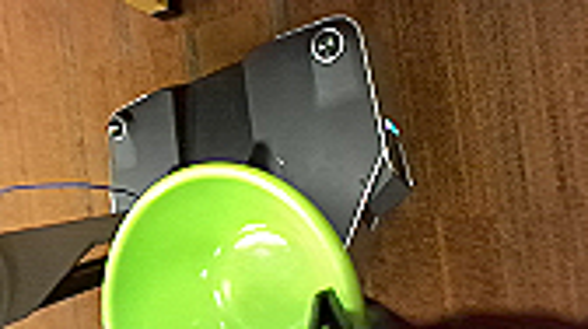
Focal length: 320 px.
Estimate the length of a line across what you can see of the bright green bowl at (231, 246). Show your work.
Real size ≈ 11.1 cm
Edges: (113, 246), (341, 246)
Size in pixels = 341 − 113 = 228 px
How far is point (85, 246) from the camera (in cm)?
41.3
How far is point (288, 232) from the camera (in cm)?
17.9
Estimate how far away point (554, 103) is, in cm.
63.8
